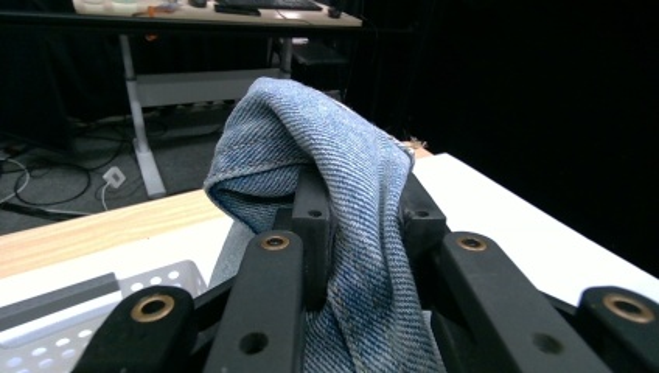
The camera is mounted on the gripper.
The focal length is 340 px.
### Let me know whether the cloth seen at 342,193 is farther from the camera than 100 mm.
no

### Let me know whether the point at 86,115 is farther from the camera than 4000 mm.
no

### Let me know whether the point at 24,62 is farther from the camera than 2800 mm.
no

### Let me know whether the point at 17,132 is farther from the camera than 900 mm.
yes

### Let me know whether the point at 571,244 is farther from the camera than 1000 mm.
no

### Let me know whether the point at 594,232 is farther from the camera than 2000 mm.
no

